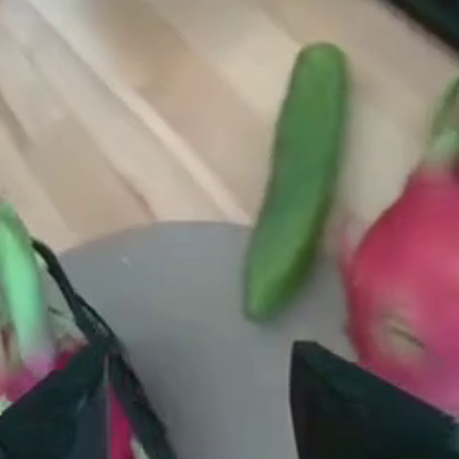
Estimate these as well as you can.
Can you estimate how wide the green cucumber at pixel column 308, row 148 actually is?
Options: 6.0 cm | 10.3 cm | 17.9 cm | 3.5 cm
3.5 cm
Which lies at a shorter distance from the camera: the green cucumber at pixel column 308, row 148 or the pink dragon fruit at pixel column 454, row 267?
Options: the pink dragon fruit | the green cucumber
the pink dragon fruit
Okay, and how long is the green cucumber at pixel column 308, row 148?
Options: 15.8 cm | 33.9 cm
15.8 cm
